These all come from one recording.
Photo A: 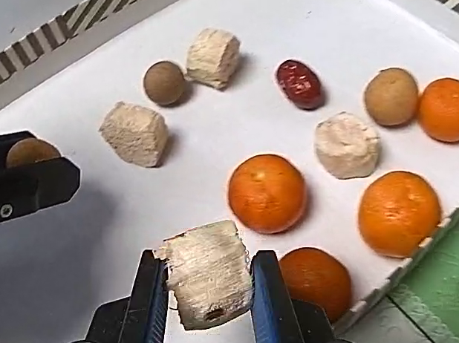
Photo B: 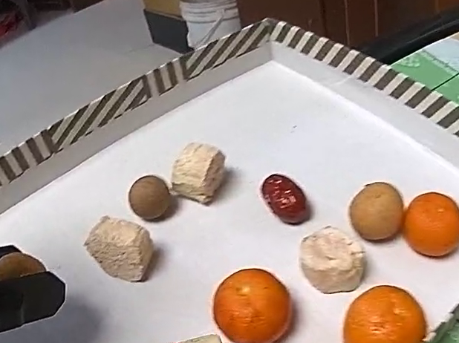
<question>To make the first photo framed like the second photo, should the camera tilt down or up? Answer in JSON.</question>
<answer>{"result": "up"}</answer>
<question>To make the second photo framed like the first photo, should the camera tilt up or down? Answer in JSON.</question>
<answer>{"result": "down"}</answer>
